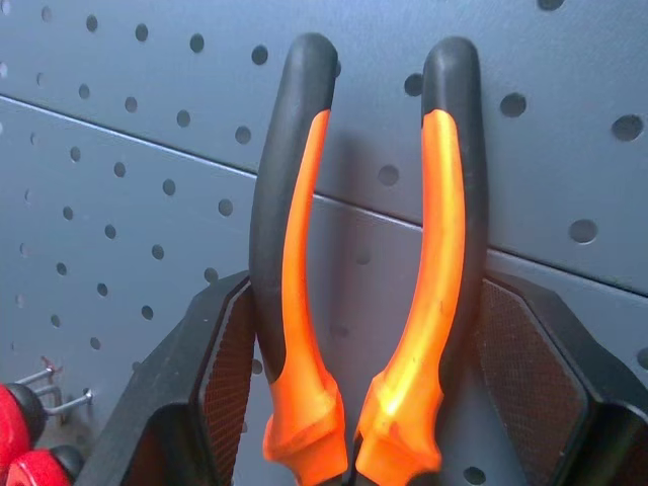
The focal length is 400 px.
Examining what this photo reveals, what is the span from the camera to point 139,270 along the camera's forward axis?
5.79 inches

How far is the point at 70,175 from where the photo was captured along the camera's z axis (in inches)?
6.25

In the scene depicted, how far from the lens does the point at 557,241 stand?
96mm

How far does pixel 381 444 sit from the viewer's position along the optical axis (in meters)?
0.082

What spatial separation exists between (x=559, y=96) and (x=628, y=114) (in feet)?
0.048

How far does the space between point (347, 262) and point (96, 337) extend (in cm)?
11.3

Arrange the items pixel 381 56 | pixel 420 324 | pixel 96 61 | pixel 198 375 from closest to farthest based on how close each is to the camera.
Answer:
pixel 198 375
pixel 420 324
pixel 381 56
pixel 96 61

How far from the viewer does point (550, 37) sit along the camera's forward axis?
0.092 m

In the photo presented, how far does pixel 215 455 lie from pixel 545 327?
0.060 m

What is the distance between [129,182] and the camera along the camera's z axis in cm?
14.6

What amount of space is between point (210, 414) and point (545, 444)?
5.6 cm

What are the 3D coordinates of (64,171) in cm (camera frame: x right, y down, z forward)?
(-10.4, -2.9, 16.1)

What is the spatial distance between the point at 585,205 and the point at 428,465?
0.227 feet

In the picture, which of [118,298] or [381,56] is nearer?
[381,56]

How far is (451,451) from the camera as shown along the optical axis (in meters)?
0.106

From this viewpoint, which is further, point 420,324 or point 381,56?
point 381,56

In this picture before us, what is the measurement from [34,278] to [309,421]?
0.153 m

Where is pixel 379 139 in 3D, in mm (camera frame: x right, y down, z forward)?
(17, -29, 110)

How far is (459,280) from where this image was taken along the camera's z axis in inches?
3.24

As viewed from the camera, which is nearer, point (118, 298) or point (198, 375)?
point (198, 375)

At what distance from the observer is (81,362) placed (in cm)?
16.5

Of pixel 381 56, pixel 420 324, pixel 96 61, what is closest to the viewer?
pixel 420 324

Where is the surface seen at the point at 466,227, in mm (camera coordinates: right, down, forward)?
(30, -3, 82)
